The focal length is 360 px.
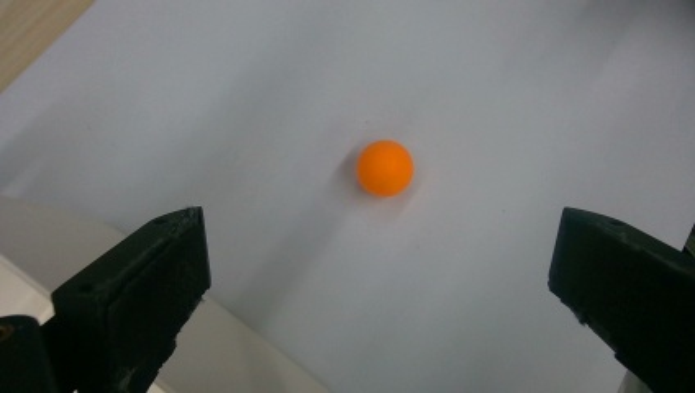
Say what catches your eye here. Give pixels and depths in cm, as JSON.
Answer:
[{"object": "ball", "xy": [386, 167], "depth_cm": 24.2}]

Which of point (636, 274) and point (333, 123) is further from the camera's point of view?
point (333, 123)

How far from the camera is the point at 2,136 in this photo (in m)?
0.283

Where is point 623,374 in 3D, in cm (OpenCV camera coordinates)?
(19.9, 12.8, 25.5)

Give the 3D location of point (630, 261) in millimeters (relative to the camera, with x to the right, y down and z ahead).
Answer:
(50, 11, 62)

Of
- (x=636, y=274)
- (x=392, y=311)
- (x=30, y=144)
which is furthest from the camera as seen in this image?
(x=30, y=144)

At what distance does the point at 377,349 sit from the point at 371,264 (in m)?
0.060

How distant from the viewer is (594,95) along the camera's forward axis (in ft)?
0.978

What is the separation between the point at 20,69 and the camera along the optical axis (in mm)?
304

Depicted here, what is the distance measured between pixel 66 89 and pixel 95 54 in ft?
0.124

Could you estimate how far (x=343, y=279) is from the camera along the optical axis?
26.3 cm

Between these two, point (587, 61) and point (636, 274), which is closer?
point (636, 274)

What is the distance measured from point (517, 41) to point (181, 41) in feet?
0.960

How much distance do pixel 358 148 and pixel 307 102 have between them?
5.8 centimetres

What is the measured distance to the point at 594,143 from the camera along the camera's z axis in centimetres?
28.9

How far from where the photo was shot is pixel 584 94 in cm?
29.9

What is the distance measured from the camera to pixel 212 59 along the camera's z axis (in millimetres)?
301

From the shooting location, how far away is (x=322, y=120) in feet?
0.953
